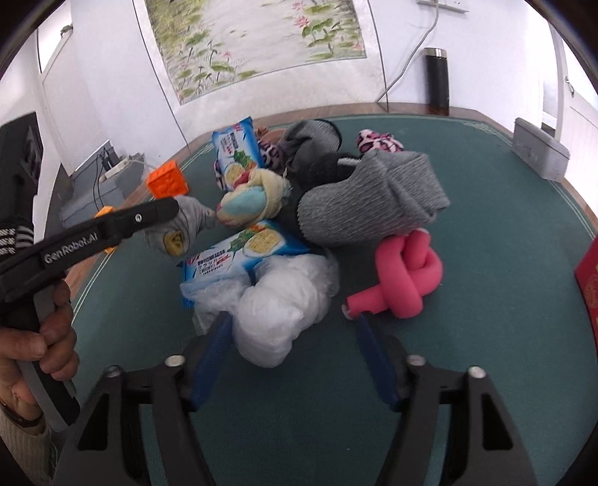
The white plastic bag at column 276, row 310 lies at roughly 109 mm from the camera.
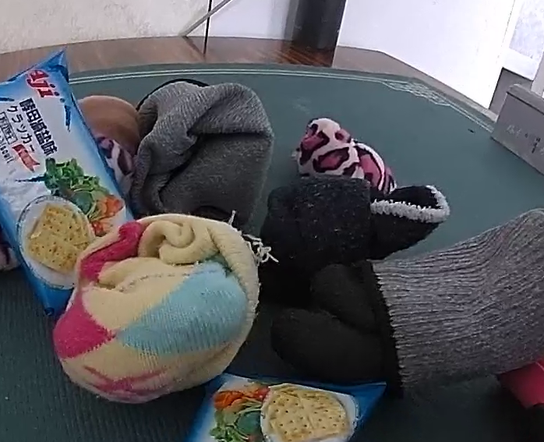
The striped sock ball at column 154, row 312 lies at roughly 123 mm from the camera.
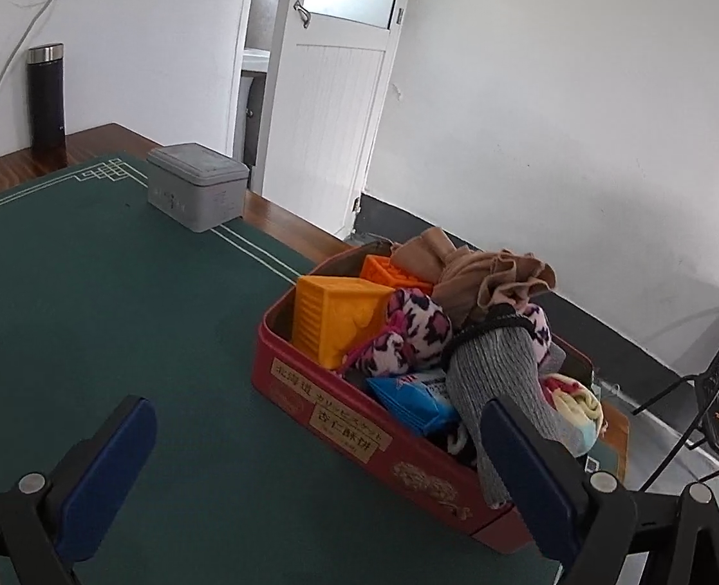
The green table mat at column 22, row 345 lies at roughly 235 mm from the camera.
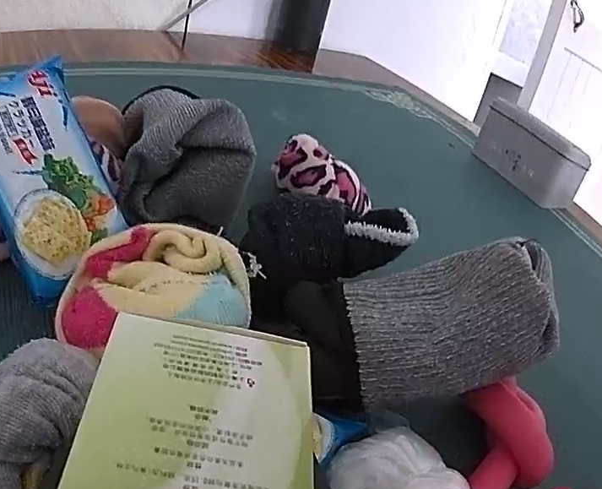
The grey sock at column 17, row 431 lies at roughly 105 mm from the camera.
